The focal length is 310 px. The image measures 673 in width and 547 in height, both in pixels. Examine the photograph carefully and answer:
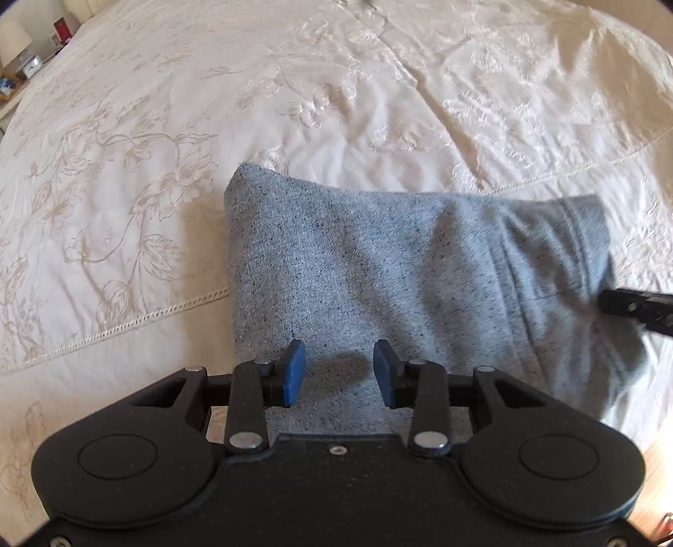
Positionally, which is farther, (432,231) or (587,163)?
(587,163)

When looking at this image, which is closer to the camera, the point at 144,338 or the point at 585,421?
the point at 585,421

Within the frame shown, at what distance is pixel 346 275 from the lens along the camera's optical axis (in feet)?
0.620

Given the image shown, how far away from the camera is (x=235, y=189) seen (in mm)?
215

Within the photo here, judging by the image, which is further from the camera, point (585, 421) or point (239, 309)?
point (239, 309)

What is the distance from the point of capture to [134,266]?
0.235 metres

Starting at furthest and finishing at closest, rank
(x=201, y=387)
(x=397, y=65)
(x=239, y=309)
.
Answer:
(x=397, y=65) → (x=239, y=309) → (x=201, y=387)

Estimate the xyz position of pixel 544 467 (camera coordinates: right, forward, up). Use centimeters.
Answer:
(4.1, 4.6, -3.9)

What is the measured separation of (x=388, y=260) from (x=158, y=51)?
0.594 metres

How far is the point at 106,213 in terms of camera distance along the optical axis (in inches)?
10.02

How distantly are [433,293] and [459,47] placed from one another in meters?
0.439

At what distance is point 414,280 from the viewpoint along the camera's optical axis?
0.189m

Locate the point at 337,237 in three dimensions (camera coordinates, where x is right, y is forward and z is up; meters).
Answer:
(-0.004, 0.198, 0.027)

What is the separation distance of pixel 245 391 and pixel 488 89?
0.438m

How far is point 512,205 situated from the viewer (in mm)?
209

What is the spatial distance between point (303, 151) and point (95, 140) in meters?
0.313

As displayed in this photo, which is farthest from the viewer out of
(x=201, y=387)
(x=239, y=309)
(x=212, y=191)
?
(x=212, y=191)

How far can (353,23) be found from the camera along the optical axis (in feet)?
1.266

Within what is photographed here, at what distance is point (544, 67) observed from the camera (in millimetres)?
375

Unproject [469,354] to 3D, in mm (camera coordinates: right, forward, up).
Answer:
(73, 170, -44)

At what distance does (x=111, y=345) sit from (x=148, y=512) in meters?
0.244

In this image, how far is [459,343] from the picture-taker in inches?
6.82

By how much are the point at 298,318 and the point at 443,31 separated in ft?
1.739
